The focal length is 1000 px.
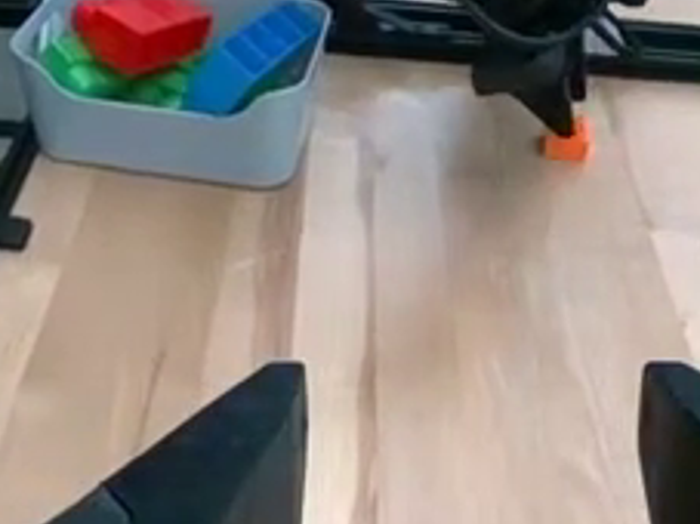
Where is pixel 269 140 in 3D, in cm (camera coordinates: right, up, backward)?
(-5.1, 7.9, -64.4)

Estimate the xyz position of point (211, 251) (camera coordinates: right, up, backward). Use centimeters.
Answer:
(-8.5, 0.7, -62.2)

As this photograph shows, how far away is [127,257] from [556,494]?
28.7 cm

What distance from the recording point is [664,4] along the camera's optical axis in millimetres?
919

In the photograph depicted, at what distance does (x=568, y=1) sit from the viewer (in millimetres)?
620

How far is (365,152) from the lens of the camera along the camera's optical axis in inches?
28.30

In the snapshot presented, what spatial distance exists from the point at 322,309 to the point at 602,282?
0.590 feet

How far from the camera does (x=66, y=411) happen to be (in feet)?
1.697

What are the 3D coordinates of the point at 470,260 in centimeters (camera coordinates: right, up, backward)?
(7.7, 0.2, -63.5)

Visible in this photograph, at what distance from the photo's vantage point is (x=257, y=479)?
82 mm

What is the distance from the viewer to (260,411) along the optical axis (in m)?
0.092

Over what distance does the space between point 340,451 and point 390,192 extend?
0.747ft

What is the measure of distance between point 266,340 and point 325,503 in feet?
0.374

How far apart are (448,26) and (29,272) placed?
0.424 metres

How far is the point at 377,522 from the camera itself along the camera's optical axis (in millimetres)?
480

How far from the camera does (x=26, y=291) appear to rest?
583 millimetres

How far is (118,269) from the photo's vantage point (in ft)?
1.977

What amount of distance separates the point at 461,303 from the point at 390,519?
0.163 m
